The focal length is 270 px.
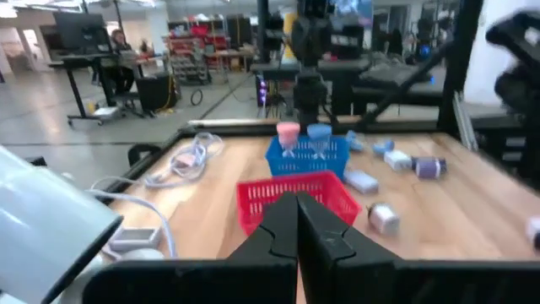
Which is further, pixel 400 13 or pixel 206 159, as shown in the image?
pixel 400 13

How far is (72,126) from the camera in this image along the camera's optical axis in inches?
150.46

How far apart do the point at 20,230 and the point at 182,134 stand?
0.550 m

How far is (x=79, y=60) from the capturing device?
3.389m

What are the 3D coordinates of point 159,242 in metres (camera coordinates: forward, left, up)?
(0.380, 0.157, -0.123)

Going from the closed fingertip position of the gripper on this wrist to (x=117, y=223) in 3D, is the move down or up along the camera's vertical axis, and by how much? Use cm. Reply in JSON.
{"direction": "down", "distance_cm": 5.9}

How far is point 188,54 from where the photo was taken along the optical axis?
15.700 ft

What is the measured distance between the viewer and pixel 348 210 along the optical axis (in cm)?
35.5

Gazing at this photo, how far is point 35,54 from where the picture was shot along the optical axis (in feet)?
15.138

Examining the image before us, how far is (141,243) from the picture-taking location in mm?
361

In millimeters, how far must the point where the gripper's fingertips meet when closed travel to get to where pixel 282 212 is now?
26

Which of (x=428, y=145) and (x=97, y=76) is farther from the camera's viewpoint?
(x=97, y=76)

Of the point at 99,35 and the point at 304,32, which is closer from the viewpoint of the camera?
the point at 304,32

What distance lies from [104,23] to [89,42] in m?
0.324

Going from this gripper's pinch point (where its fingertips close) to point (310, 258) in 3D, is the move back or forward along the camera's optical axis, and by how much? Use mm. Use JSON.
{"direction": "back", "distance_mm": 28}

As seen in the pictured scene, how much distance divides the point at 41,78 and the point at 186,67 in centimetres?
256.0

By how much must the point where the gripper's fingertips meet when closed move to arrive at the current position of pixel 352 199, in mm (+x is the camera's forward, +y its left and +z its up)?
(242, -93, -39)

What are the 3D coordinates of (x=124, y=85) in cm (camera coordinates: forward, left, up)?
(401.4, 218.9, 101.8)

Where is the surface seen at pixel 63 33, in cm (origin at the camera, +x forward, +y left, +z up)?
(322.0, 248.7, 144.3)

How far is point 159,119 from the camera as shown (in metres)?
3.862

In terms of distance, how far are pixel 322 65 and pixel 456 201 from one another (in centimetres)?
72.5

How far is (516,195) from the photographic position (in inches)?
17.26

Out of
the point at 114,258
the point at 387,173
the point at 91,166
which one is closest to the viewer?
the point at 114,258

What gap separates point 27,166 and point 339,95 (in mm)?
935

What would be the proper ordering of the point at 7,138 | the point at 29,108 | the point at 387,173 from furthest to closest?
the point at 29,108 > the point at 7,138 > the point at 387,173

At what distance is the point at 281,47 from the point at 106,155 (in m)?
2.888

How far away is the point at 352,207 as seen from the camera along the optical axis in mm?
351
